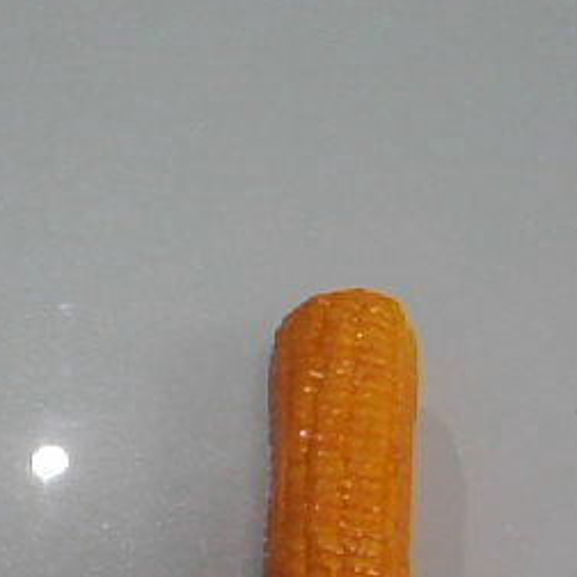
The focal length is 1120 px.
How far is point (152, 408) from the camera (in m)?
0.36
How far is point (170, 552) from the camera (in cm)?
33.7
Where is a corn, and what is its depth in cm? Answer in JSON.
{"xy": [344, 520], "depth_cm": 29.3}
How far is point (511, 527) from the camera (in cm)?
33.3
